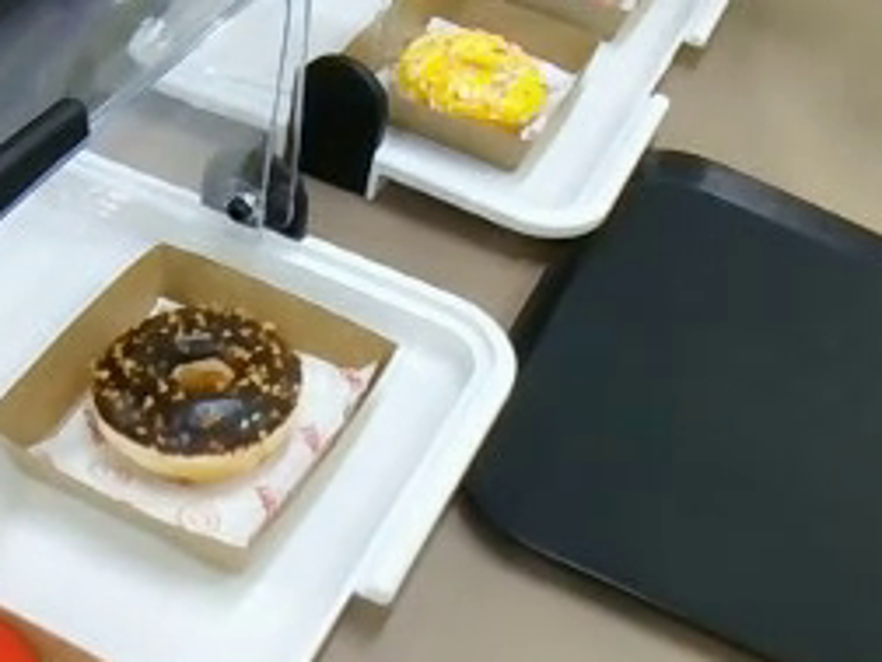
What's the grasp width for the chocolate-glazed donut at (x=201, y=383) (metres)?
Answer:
0.089 metres
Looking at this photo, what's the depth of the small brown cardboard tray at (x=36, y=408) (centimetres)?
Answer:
52.7 centimetres
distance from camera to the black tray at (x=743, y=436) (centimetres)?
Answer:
60.5 centimetres
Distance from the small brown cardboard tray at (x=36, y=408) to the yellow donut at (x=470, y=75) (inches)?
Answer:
13.7 inches
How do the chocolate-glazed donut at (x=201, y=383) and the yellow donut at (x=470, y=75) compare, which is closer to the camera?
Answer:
the chocolate-glazed donut
